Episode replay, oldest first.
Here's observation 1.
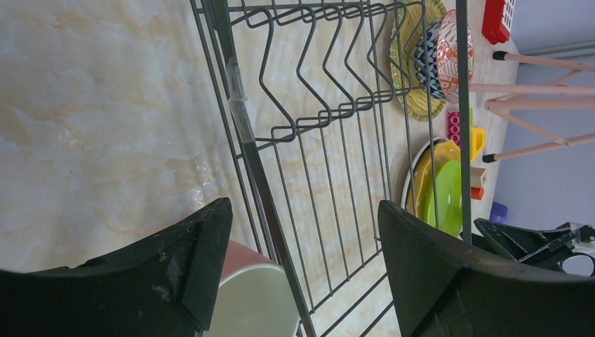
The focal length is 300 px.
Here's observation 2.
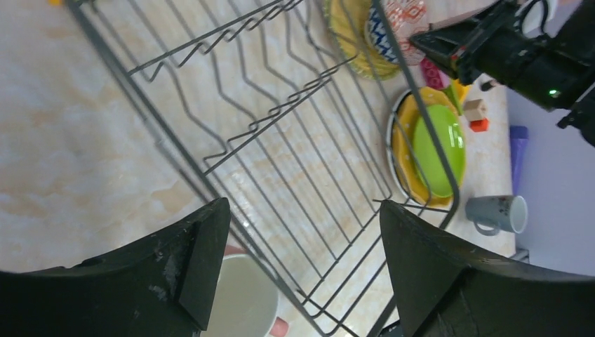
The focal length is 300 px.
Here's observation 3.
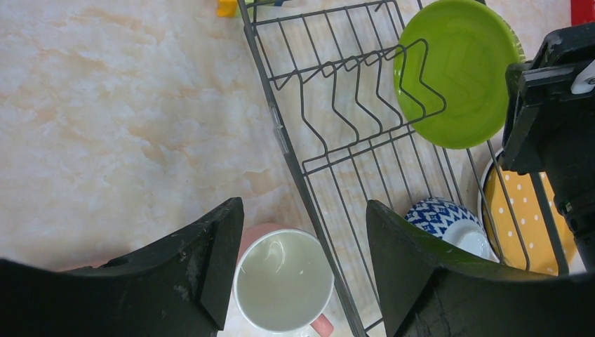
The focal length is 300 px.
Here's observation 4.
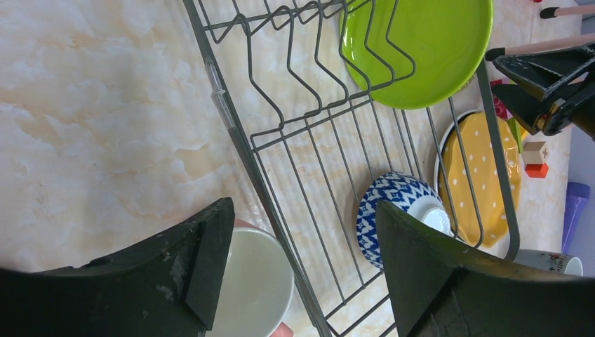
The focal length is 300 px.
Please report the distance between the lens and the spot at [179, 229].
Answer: About 102 millimetres.
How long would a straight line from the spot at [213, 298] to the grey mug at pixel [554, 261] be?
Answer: About 569 millimetres.
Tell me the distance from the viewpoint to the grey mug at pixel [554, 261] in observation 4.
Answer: About 474 millimetres.
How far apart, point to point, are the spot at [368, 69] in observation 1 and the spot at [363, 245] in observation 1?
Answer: About 232 millimetres.
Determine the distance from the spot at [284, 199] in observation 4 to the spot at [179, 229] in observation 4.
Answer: About 215 millimetres.
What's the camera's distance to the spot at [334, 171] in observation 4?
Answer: About 346 millimetres.
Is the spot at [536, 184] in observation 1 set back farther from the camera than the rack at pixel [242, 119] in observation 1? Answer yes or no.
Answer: Yes.
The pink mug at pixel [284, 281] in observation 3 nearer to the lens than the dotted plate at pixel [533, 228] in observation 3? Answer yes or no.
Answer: Yes.
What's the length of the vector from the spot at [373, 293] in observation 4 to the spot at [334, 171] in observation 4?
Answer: About 168 millimetres.
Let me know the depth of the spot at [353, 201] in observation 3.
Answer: About 376 millimetres.
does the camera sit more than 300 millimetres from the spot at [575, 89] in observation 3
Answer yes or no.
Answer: No.
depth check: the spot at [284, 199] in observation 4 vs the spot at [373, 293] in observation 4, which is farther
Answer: The spot at [373, 293] in observation 4.
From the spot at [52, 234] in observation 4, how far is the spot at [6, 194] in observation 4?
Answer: About 39 millimetres.
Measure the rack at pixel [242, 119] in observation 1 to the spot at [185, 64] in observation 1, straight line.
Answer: About 115 millimetres.
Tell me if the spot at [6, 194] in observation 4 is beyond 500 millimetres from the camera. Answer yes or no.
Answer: No.
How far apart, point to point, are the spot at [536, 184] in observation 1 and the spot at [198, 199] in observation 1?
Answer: About 832 millimetres.
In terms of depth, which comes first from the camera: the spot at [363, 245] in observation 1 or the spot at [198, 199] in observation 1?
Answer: The spot at [198, 199] in observation 1.
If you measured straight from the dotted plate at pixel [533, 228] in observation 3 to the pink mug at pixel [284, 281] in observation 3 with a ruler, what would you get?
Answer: About 382 millimetres.
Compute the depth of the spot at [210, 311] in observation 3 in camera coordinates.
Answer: About 98 millimetres.
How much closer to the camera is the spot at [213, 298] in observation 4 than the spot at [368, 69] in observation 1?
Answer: 262 millimetres.
